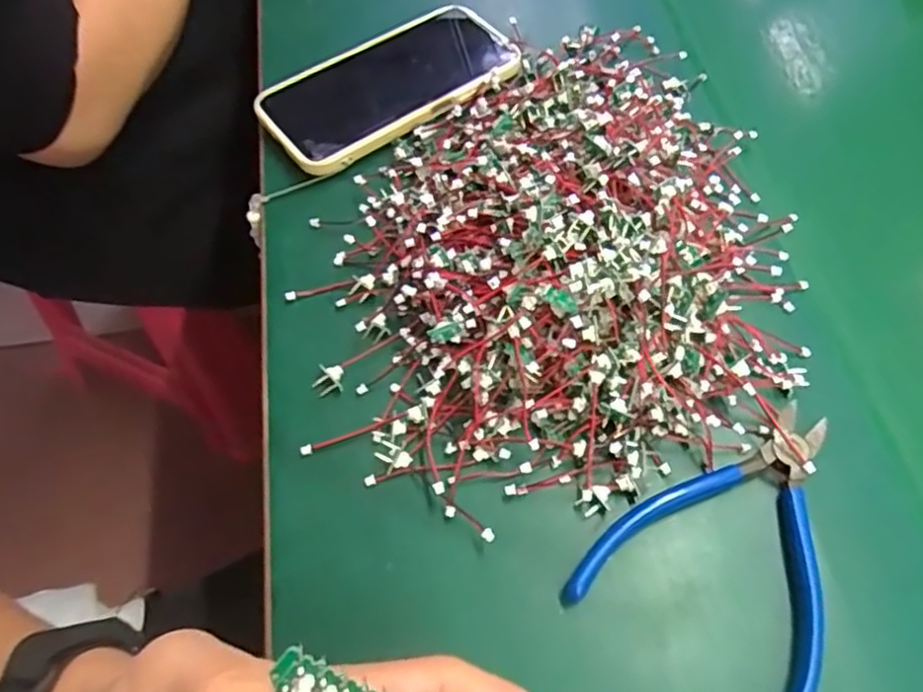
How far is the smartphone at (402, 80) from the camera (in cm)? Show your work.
Edge pixels: (277, 143), (500, 32)
Physical span across the view ≈ 16.1 cm
Span in the image = √((500 - 277)² + (143 - 32)²) = 249 px
Focal length ≈ 690 px
Distance from the camera = focal length · physical span / span in the image = 690 · 16.1 / 249 = 44.6 cm
